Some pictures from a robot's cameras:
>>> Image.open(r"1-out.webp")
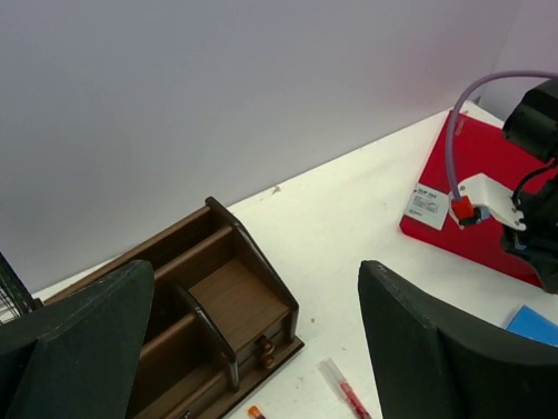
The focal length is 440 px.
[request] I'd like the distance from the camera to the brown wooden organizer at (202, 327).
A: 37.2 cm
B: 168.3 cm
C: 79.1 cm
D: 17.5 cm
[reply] A
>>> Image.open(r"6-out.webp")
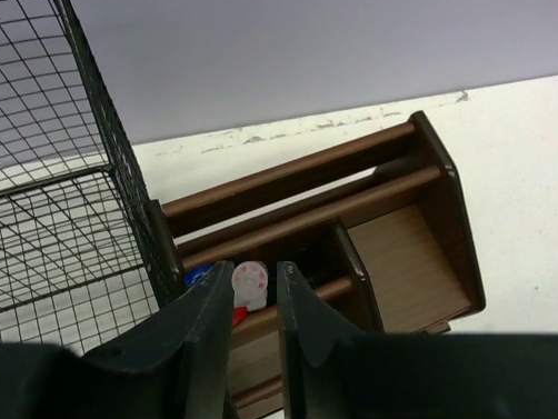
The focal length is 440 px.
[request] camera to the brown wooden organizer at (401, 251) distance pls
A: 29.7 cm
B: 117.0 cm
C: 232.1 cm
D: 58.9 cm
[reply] A
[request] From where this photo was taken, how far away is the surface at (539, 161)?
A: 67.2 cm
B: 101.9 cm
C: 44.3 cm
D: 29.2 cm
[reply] C
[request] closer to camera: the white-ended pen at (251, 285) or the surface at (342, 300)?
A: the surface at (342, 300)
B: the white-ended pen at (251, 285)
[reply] B
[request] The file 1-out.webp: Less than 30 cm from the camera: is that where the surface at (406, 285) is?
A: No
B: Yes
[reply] B
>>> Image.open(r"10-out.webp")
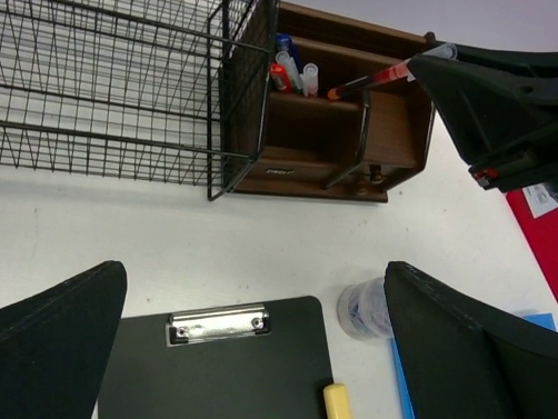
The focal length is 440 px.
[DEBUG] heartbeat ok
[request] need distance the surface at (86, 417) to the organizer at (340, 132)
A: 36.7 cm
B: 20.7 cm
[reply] A
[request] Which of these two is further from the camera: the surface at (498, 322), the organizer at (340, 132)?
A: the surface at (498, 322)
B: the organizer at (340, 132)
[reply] B
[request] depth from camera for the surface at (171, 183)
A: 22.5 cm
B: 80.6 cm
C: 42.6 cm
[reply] C
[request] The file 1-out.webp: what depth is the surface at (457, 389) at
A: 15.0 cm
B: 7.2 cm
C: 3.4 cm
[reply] B
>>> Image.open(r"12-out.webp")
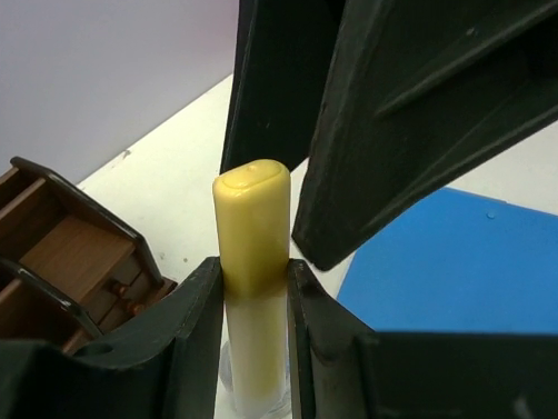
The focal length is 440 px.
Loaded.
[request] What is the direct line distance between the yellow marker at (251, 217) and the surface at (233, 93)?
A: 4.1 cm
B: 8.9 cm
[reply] A
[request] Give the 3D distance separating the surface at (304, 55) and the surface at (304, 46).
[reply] 0.3 cm
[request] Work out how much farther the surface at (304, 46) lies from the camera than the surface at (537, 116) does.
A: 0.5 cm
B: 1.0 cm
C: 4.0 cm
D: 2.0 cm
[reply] C
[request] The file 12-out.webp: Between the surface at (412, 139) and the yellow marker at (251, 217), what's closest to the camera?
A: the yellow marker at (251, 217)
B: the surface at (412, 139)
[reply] B
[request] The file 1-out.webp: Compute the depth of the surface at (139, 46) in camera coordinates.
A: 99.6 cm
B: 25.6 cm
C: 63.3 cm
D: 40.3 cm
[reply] D
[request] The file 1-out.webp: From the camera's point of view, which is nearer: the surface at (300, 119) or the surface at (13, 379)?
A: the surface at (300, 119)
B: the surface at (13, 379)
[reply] B
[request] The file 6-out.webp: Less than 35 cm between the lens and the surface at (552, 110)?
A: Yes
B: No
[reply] B
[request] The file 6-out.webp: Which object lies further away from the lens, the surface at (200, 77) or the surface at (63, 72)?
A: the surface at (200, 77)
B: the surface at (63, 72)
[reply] A
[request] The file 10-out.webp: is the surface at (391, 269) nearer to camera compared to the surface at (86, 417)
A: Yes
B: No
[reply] B
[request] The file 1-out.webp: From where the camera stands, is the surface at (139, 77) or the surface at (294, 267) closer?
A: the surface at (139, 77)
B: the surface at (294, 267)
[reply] A
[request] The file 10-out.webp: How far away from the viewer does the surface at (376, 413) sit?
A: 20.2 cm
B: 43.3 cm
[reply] B
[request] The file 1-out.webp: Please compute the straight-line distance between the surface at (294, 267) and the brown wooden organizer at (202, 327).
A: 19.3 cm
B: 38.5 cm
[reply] A
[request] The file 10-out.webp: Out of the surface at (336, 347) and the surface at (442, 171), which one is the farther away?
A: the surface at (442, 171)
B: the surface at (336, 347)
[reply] A
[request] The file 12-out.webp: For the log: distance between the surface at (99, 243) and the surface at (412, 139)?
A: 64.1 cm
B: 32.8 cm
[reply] B
